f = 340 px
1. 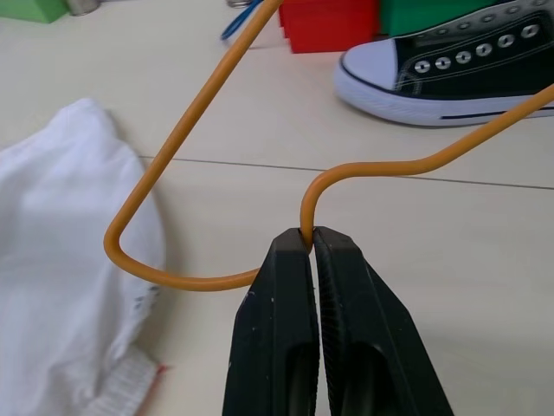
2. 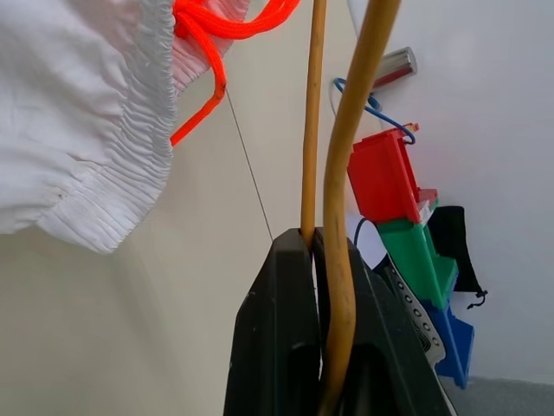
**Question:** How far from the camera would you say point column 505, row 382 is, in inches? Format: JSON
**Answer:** {"result_in": 23.3}

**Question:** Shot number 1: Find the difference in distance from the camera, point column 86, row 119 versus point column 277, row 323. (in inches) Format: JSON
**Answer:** {"result_in": 12.1}

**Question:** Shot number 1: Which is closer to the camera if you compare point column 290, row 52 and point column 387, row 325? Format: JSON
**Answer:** {"result": "point column 387, row 325"}

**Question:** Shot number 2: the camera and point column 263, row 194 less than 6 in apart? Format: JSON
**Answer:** {"result": false}

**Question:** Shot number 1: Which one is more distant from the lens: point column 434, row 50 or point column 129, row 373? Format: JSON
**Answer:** {"result": "point column 434, row 50"}

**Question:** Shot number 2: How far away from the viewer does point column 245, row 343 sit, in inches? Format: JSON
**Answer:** {"result_in": 2.3}

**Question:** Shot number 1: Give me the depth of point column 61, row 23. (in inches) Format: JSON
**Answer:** {"result_in": 24.2}

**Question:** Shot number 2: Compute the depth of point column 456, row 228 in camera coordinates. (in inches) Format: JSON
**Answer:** {"result_in": 22.4}

